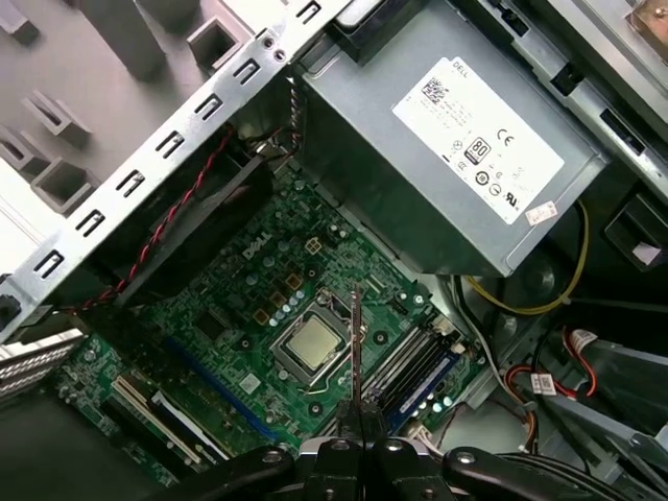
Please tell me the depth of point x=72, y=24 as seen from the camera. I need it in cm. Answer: 32.1 centimetres
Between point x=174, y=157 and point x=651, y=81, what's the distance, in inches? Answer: 8.4 inches
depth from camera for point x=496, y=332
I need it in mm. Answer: 350 millimetres
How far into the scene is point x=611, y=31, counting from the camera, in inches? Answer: 7.3 inches
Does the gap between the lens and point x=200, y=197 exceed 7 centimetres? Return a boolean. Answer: True
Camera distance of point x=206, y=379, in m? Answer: 0.305 metres
